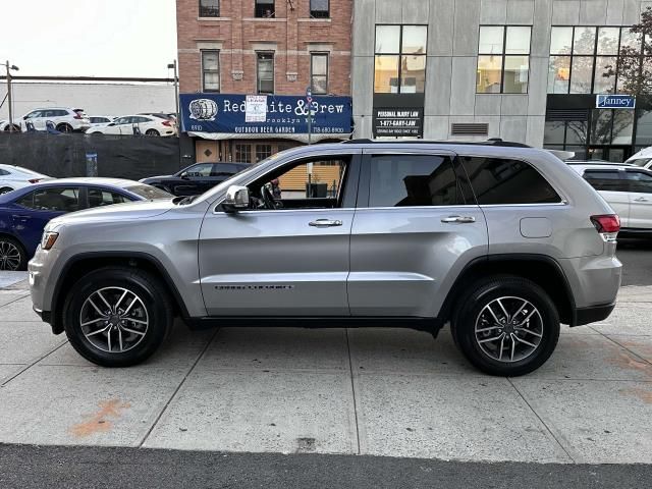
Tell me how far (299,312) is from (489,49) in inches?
936

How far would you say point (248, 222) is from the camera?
166 inches

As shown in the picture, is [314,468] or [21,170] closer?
[314,468]

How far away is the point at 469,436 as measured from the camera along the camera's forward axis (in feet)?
11.2

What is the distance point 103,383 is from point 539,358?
3.48 m

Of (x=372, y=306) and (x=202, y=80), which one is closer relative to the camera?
(x=372, y=306)

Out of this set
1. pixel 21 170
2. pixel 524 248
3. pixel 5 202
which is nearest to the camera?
pixel 524 248

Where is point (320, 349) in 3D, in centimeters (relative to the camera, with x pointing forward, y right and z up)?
(495, -5, -99)

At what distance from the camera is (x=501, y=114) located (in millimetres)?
24828

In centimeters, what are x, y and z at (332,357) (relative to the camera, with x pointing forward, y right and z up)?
(478, 6, -102)

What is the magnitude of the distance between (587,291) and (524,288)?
50 centimetres

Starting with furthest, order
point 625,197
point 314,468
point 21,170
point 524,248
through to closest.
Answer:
point 21,170 → point 625,197 → point 524,248 → point 314,468

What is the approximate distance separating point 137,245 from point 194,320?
0.76 meters

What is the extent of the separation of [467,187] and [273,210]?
1572mm

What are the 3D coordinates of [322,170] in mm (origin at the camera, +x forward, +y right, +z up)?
(4977, -34, 694)

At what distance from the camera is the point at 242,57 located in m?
25.6

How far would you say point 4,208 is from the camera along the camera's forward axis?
8.23 m

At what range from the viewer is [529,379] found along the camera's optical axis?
4309 mm

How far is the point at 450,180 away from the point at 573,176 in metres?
0.97

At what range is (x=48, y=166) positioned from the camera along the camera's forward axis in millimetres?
23078

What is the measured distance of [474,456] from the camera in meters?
3.18

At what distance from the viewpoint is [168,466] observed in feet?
10.0

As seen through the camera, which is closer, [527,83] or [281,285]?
[281,285]
